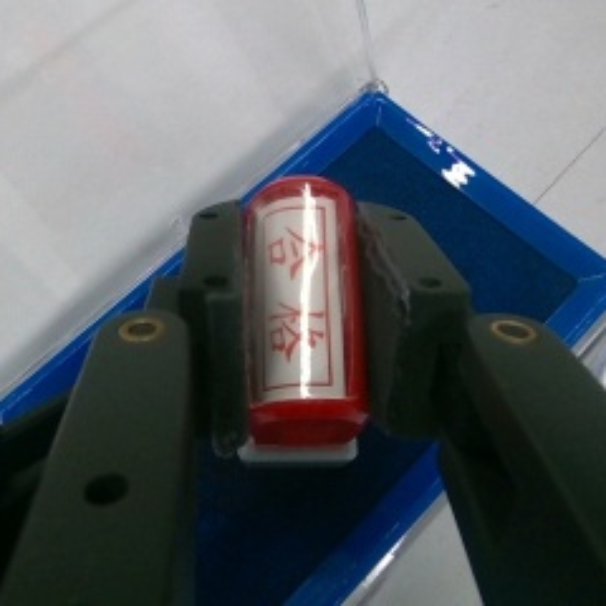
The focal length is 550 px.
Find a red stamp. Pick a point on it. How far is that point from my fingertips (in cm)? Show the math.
Where the fingertips would meet: at (284, 279), depth ≈ 10.8 cm
Red stamp: at (301, 309), depth ≈ 9.9 cm
Ahead = object depth − fingertip depth = 9.9 − 10.8 = -0.9 cm
Right of the fingertips ≈ 0.3 cm
Down from the fingertips ≈ 0.6 cm
Distance = √(ahead² + right² + down²) = √((-0.9)² + 0.3² + 0.6²) = 1.1 cm
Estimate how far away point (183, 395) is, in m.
0.07
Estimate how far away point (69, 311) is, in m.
0.15
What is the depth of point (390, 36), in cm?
18.0
